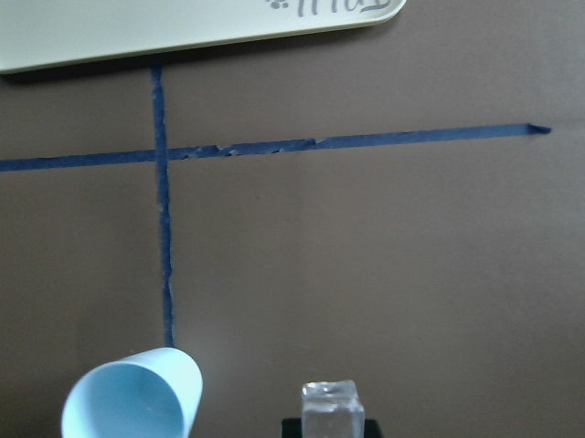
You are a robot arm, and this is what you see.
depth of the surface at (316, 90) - 35.5 cm
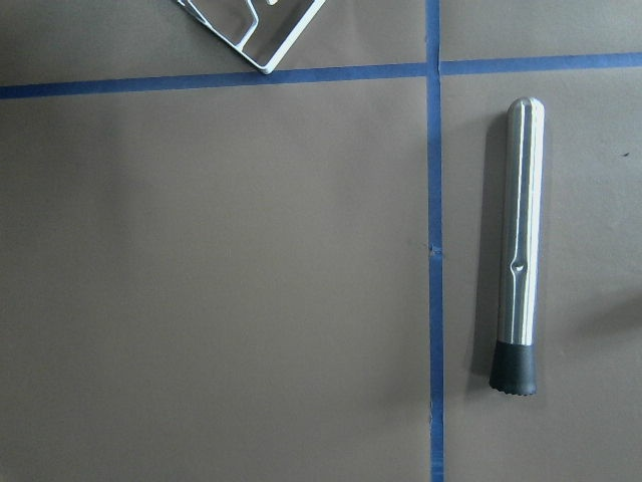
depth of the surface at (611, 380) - 34.9 cm
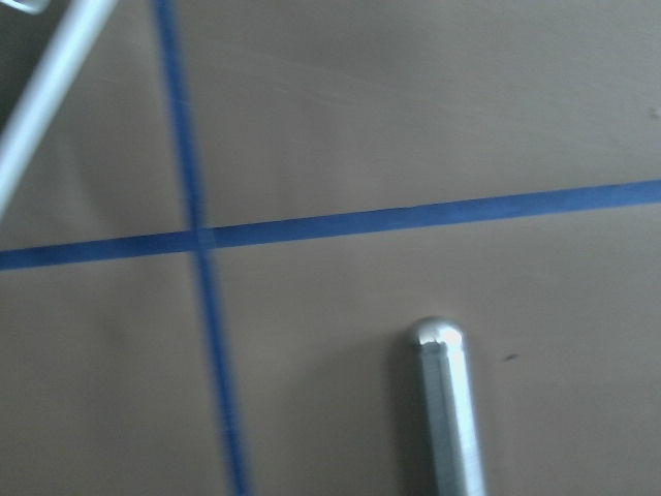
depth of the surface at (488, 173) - 21.2 cm
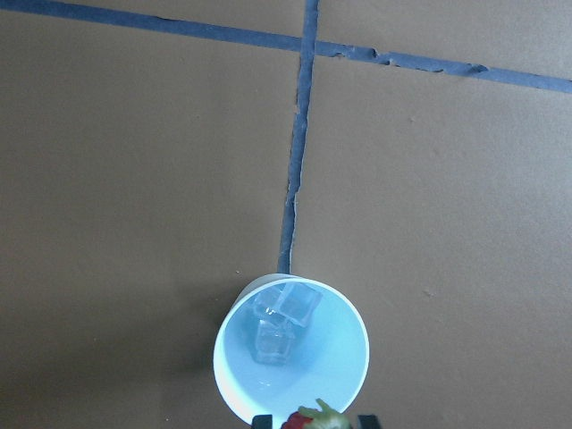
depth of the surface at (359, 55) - 29.1 cm
